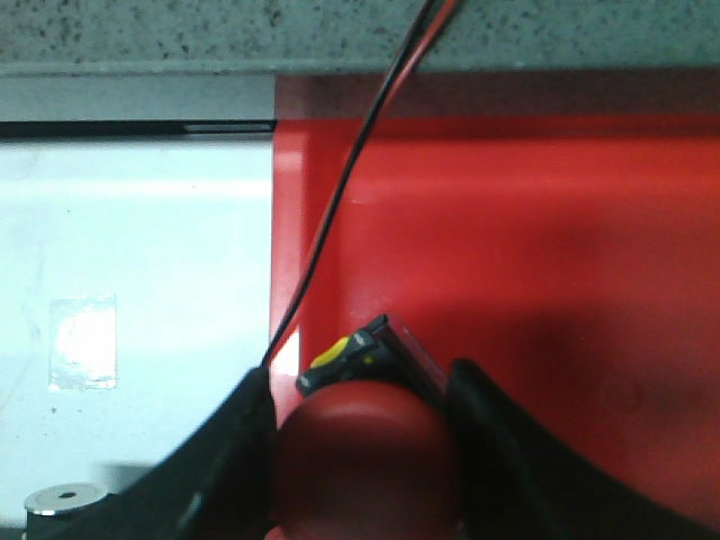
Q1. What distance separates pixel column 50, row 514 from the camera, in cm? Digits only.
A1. 19.1

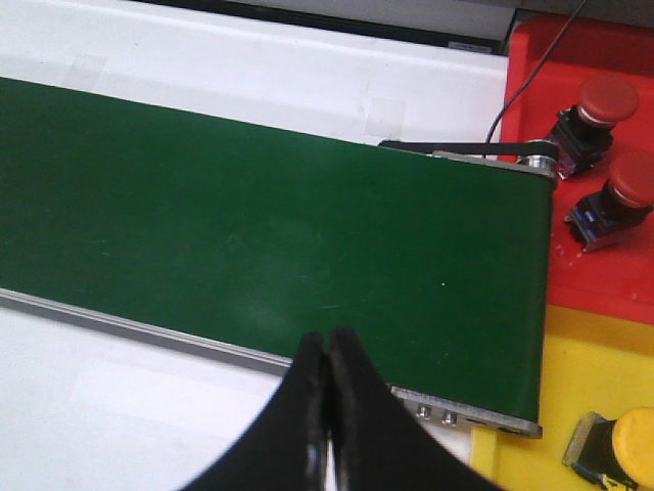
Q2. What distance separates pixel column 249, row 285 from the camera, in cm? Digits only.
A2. 29.5

